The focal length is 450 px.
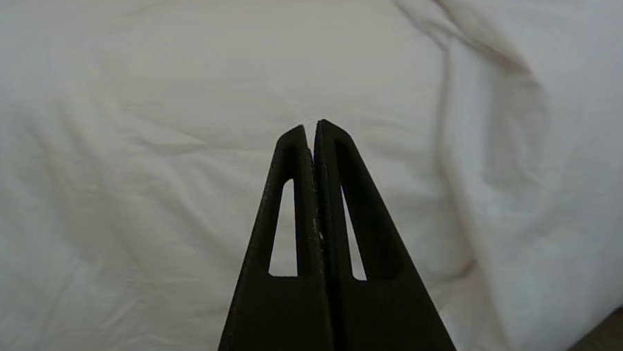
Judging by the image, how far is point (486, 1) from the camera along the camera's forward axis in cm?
42.1

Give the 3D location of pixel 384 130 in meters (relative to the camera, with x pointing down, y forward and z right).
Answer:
(-0.041, 0.413, 0.065)

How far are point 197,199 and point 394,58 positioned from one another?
0.756 ft

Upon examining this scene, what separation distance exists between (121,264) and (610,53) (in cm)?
47.6

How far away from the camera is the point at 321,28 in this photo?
0.46 m

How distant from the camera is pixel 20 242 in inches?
16.85

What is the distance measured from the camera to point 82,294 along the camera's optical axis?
45.3cm

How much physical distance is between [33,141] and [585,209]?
18.99 inches

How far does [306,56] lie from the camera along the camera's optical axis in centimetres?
43.1

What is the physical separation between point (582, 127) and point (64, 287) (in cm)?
49.3

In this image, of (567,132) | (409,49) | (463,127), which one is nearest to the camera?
(567,132)

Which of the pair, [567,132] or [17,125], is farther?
[17,125]

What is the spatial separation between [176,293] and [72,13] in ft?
1.04

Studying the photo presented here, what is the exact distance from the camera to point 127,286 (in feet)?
1.50

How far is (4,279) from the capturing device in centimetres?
43.3

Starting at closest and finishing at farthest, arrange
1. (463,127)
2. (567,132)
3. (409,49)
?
(567,132)
(463,127)
(409,49)

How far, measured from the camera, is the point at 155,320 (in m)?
0.47

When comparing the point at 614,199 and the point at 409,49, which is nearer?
the point at 614,199

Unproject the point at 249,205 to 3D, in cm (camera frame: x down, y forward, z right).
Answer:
(2.7, 41.5, -5.8)

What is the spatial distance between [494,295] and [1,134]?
1.514 feet

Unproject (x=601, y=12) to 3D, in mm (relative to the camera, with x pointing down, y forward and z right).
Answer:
(-137, 392, 242)

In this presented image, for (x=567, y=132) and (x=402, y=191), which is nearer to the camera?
(x=567, y=132)

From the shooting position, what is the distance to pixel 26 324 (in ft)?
1.48
